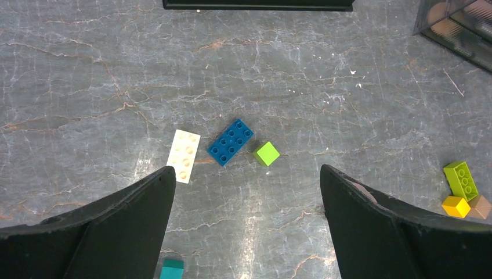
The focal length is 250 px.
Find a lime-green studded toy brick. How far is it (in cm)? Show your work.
Position in the image: (265, 153)
Opposite edges: (258, 160), (274, 148)
Span in pixels = √((274 − 258)² + (160 − 148)²) = 20 px
Actual span ≈ 2.8 cm
Distance from the camera = focal length × actual span ÷ span in pixels = 250 × 2.8 ÷ 20 = 35.0 cm
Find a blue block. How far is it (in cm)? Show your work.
Position in the image: (226, 146)
Opposite edges: (214, 158), (246, 125)
Span in pixels = √((246 − 214)² + (158 − 125)²) = 46 px
Actual span ≈ 6.3 cm
Distance from the camera = focal length × actual span ÷ span in pixels = 250 × 6.3 ÷ 46 = 34.2 cm
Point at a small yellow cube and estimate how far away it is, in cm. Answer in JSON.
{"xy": [456, 207], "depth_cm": 42.1}
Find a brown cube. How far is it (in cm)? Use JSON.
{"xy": [478, 203], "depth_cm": 42.9}
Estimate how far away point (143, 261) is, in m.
0.10
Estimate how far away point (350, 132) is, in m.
0.41
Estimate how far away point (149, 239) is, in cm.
10.9
